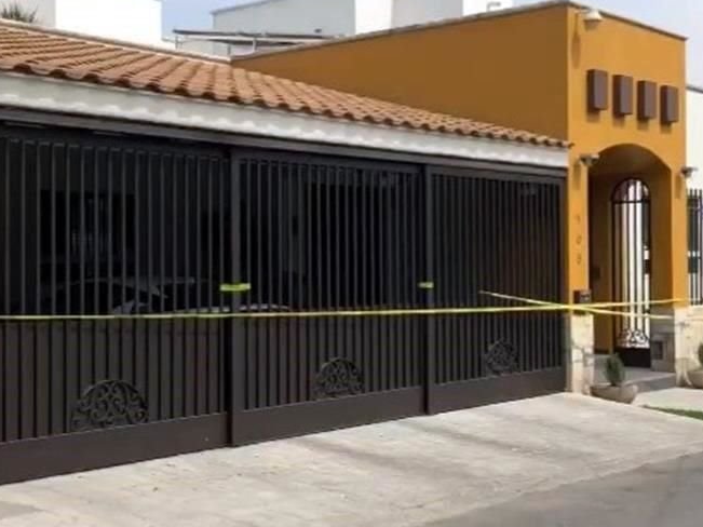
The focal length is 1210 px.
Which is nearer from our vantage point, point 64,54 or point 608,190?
point 64,54

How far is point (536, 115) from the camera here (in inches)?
647

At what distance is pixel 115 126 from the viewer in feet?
34.7

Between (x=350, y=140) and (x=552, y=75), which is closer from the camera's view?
(x=350, y=140)

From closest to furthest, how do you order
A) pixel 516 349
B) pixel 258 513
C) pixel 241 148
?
pixel 258 513, pixel 241 148, pixel 516 349

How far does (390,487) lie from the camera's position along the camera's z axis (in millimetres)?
10494

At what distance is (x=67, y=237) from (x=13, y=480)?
2.03 metres

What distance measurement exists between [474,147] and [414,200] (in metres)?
1.25

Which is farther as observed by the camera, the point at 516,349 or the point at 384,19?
the point at 384,19

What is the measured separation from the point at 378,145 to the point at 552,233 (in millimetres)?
3733

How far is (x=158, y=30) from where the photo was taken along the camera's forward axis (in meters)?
33.6

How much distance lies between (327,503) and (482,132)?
6.35 metres

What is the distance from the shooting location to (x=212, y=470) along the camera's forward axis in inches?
416

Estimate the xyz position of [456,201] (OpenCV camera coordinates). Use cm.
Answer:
(127, -75, 1463)

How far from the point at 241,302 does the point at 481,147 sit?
4.39 metres

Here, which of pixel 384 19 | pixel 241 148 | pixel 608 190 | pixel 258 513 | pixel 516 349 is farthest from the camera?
pixel 384 19

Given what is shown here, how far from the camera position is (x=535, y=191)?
52.0 feet

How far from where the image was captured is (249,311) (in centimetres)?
1185

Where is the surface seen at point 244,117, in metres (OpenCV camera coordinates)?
(-1.03, -1.42, 11.77)

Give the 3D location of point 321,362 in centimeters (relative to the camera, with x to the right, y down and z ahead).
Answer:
(-31, 102, 1259)

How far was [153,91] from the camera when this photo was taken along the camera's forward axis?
10804 millimetres

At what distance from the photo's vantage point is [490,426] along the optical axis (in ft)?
44.7

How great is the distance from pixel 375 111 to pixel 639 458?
16.3 ft
